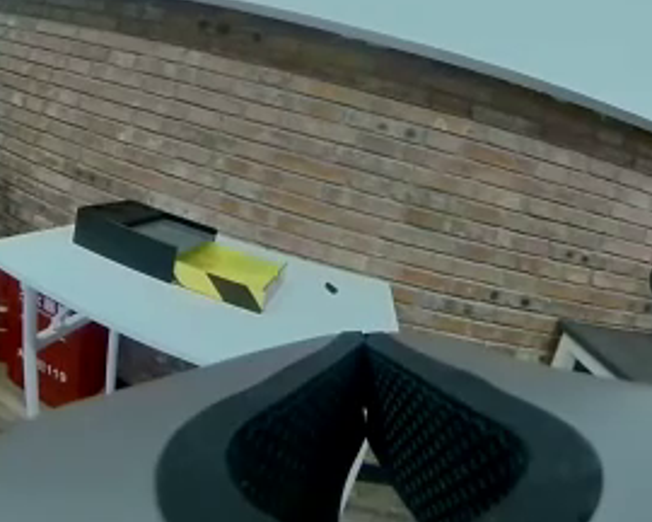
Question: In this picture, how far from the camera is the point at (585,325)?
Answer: 1080mm

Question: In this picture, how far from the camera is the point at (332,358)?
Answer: 104mm

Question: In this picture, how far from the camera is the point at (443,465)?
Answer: 84mm

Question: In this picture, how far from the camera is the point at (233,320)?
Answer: 668mm

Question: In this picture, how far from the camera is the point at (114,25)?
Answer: 987mm

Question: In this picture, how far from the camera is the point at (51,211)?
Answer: 1173mm

